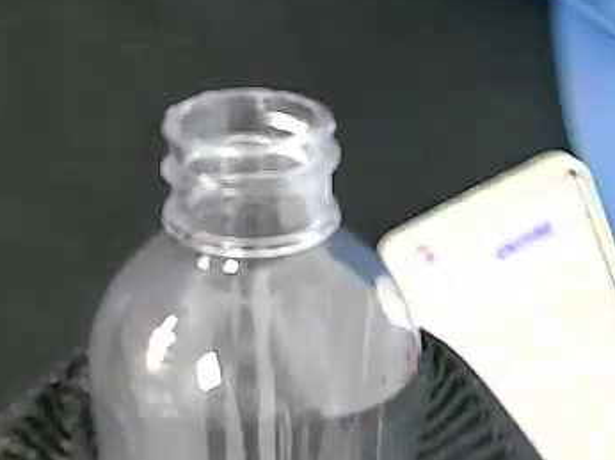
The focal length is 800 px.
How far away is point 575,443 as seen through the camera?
0.885 ft

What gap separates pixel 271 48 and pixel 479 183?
0.256 feet

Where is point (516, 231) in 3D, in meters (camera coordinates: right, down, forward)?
(0.067, 0.001, 0.260)

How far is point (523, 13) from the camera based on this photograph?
25.8cm

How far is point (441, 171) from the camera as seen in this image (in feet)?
0.831

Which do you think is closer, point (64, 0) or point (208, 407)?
point (208, 407)

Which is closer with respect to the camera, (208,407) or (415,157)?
(208,407)

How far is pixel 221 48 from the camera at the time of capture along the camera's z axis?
0.233 metres

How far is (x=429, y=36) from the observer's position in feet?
0.821

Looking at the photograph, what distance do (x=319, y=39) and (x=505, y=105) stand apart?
0.210 feet

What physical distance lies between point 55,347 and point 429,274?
0.373 ft

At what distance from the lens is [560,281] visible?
0.870ft

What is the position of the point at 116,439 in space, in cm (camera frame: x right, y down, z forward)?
(-2.5, 2.8, 10.6)

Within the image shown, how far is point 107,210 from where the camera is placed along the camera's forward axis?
22.7 centimetres

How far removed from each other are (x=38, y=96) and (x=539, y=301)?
0.545 ft

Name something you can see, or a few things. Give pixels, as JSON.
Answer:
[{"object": "uncapped clear bottle", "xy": [253, 277]}]

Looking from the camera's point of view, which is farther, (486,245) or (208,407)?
(486,245)

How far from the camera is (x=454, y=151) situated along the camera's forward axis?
0.834 feet
